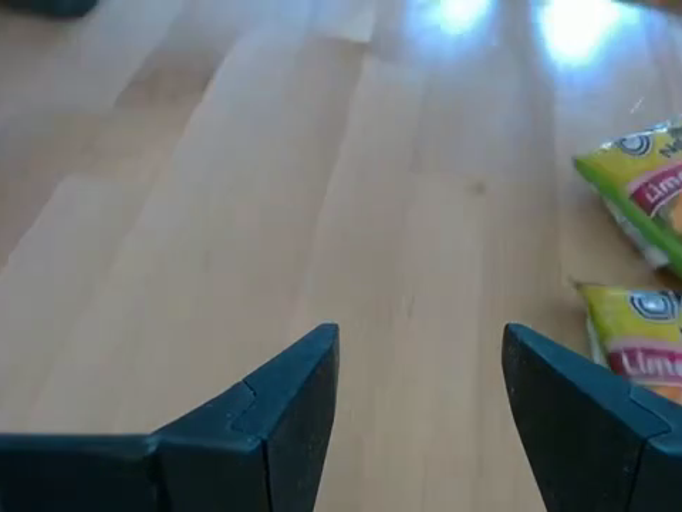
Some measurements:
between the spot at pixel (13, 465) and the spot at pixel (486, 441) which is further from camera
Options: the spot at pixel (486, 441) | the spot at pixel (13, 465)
the spot at pixel (486, 441)
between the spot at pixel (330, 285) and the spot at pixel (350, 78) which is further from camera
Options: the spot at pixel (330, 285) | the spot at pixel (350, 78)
the spot at pixel (350, 78)
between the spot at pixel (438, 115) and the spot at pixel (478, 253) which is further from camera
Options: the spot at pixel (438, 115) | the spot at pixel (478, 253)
the spot at pixel (438, 115)
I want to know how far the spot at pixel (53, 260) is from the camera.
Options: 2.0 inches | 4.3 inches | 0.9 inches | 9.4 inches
9.4 inches
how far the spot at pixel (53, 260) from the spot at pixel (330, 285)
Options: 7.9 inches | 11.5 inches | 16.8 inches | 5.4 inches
5.4 inches
